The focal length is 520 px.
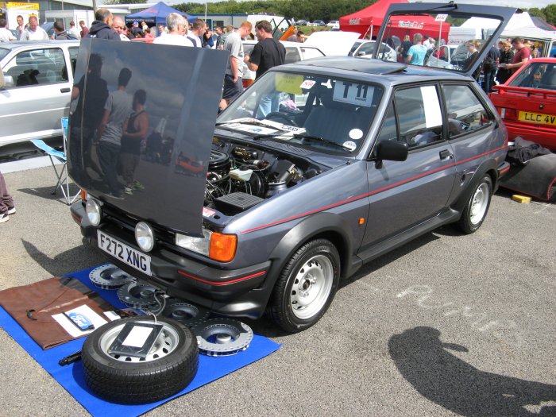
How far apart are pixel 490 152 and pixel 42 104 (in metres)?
6.38

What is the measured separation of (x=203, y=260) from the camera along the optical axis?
3.10 meters

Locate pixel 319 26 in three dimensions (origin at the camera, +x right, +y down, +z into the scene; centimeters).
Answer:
(526, -2296, 6550)

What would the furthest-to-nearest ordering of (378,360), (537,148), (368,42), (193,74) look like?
(368,42)
(537,148)
(378,360)
(193,74)

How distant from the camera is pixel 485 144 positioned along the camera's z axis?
210 inches

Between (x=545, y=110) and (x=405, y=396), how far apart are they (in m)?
5.99

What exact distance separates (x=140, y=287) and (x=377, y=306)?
1848mm

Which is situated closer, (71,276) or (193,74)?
(193,74)

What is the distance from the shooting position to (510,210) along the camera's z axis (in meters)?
6.64

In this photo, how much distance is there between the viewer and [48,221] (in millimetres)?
5410

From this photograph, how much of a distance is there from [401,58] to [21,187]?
495 cm

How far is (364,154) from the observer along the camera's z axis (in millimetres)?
3881

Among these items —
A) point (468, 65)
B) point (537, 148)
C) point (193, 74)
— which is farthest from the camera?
point (537, 148)

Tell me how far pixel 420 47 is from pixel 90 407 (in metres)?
5.01

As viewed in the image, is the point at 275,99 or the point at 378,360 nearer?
the point at 378,360

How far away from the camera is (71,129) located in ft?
11.9

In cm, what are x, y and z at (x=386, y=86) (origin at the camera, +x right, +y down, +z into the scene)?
(86, -97, 412)

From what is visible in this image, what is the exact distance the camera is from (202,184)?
2.85 meters

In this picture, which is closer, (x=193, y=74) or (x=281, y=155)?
(x=193, y=74)

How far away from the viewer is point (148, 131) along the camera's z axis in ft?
9.93

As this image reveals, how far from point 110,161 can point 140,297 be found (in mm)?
1101

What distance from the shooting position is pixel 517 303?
4297mm

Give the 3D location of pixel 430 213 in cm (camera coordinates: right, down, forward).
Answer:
(141, 4, 480)
